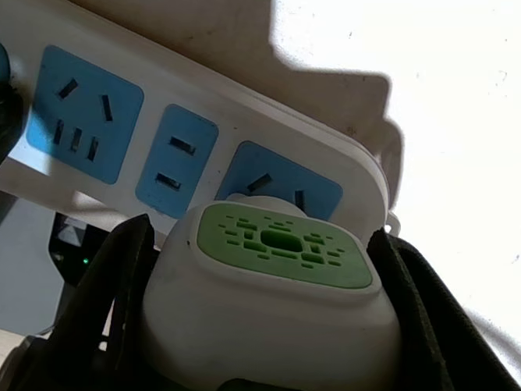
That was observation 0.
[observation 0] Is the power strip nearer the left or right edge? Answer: Left
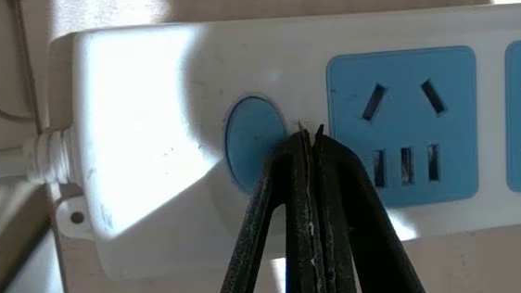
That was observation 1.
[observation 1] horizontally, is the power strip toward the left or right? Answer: Right
